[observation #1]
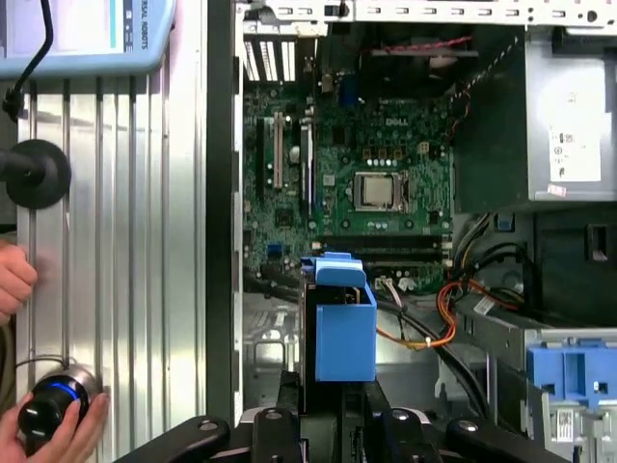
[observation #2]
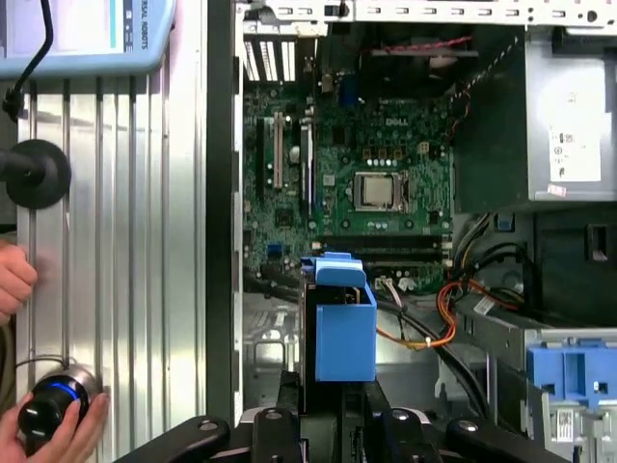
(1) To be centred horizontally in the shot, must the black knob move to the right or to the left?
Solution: Right.
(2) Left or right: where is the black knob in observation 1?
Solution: Left.
